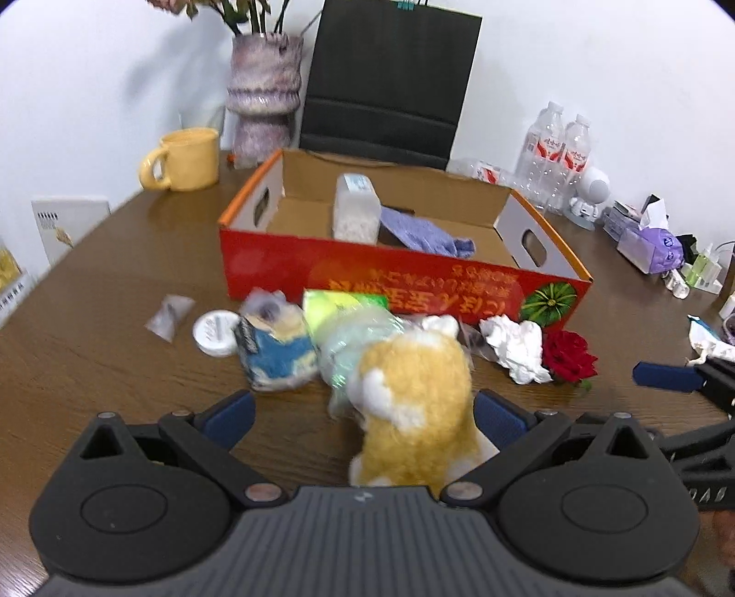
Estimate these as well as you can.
(1) What's the range from the camera to the yellow plush dog at <414, 404>?
A: 83 mm B: 129 mm
Solution: B
(2) How far off is the desk at <93, 285> from whoever took this picture?
A: 265 mm B: 187 mm
Solution: A
(3) From where this photo was taken, how far away is the red cardboard box at <414, 280>?
A: 117 mm B: 177 mm C: 267 mm
Solution: C
(4) So how far away from us is the round white tin at <216, 332> in this picture?
A: 119 mm B: 241 mm C: 59 mm D: 29 mm
Solution: B
(5) Which is farther out, the spot at pixel <579, 448> or the spot at pixel <509, 343>?
A: the spot at pixel <509, 343> B: the spot at pixel <579, 448>
Solution: A
(6) how far is the bag at <275, 348> from the desk at <93, 285> in real life
A: 221 mm B: 135 mm C: 82 mm
Solution: A
